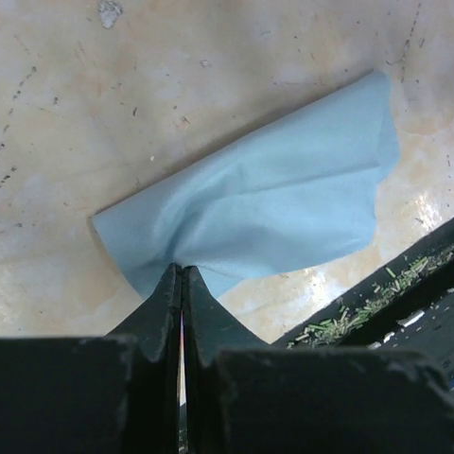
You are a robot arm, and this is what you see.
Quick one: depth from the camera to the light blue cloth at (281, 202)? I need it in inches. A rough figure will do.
About 7 in

